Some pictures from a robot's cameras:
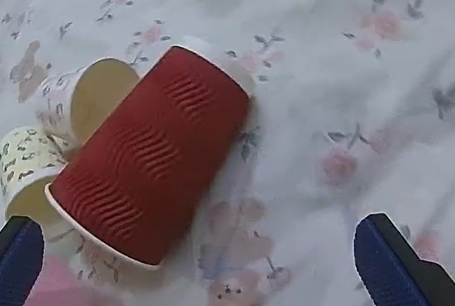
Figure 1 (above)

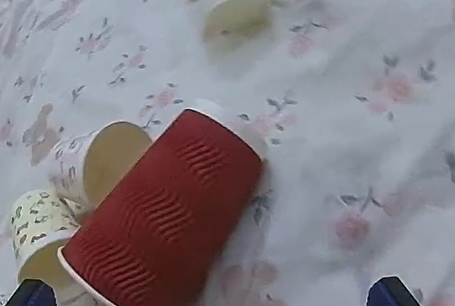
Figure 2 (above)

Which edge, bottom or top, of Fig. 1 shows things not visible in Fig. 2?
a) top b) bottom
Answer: b
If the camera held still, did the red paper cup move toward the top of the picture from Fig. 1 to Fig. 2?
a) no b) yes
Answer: a
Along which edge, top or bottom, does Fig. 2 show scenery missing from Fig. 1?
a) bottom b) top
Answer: b
